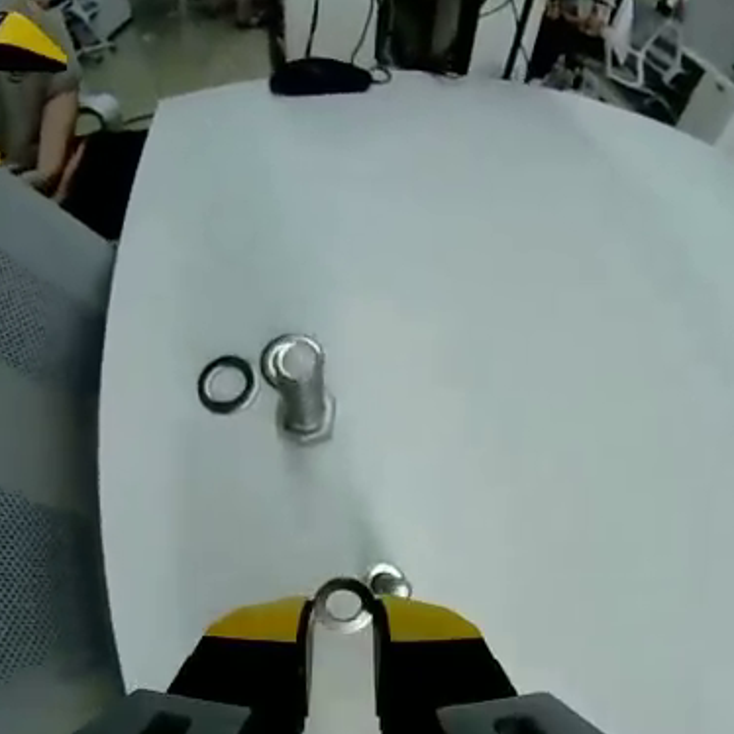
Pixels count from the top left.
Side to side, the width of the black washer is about 4 centimetres.
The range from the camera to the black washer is 24 centimetres.
